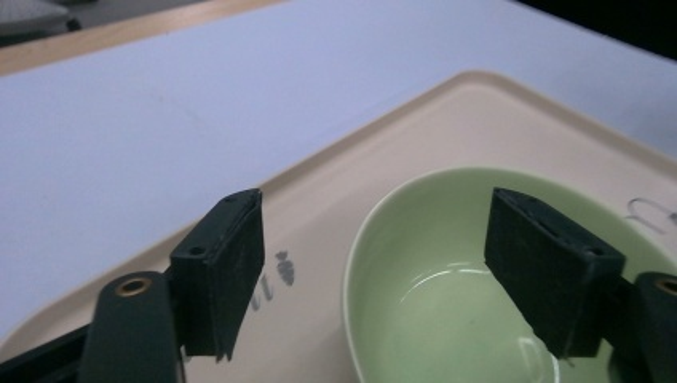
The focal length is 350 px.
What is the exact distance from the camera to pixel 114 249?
182 millimetres

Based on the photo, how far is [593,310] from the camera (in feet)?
0.226

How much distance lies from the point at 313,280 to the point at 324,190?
0.197 ft

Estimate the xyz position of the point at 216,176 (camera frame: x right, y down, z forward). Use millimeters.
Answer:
(-78, -10, 221)

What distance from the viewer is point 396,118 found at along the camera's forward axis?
0.862 ft

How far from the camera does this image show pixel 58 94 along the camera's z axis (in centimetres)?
26.1

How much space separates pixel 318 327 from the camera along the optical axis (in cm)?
16.3

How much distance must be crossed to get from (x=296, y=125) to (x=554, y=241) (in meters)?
0.209

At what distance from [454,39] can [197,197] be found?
31.2 centimetres

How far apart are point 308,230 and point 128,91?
193 millimetres

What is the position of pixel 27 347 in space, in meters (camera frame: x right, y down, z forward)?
(-0.130, 0.065, 0.144)

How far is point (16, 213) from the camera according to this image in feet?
0.631

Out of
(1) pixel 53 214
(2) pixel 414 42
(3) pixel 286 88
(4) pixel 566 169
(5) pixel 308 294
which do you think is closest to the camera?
(5) pixel 308 294

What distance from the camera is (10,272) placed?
0.559 feet

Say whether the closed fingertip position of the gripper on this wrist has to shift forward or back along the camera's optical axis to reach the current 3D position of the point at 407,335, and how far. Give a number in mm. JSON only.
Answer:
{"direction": "forward", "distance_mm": 50}

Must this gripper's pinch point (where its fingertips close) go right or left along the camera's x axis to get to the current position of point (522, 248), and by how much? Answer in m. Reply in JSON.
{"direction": "right", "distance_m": 0.036}

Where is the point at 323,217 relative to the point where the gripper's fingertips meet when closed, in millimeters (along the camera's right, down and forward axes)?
(-19, 8, 90)

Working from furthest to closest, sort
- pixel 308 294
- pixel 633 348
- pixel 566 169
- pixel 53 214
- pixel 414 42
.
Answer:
pixel 414 42 → pixel 566 169 → pixel 53 214 → pixel 308 294 → pixel 633 348

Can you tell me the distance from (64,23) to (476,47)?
164.6 centimetres

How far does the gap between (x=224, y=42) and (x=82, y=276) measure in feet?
0.800

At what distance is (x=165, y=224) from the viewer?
7.68 inches

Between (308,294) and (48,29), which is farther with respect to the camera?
(48,29)

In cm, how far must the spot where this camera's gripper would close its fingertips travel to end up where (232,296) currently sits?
5.2

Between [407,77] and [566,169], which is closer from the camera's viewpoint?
[566,169]

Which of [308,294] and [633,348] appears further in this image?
[308,294]

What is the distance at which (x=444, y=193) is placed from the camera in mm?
152

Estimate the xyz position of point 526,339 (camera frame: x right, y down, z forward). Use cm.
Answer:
(9.1, 7.2, 16.8)
